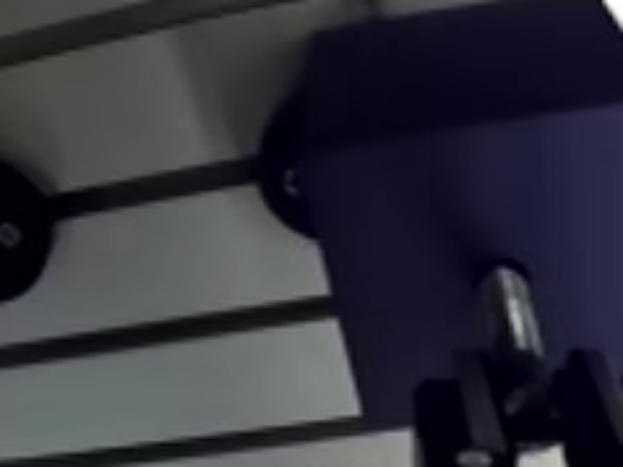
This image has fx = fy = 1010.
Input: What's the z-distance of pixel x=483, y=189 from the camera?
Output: 19.9cm.
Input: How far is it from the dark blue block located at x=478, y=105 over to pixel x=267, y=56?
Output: 7.8cm.
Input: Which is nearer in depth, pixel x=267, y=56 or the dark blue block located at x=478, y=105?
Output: The dark blue block located at x=478, y=105.
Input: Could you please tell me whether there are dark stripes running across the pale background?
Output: Yes, dark stripes run across the pale background.
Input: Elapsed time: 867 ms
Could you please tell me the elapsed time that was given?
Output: The elapsed time given is 867 ms.
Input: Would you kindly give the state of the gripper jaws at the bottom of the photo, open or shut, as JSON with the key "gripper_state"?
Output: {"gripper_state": "open"}
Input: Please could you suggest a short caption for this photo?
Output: Dark blue boxy object against a striped surface
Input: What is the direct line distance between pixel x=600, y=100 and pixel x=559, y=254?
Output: 3.5cm.
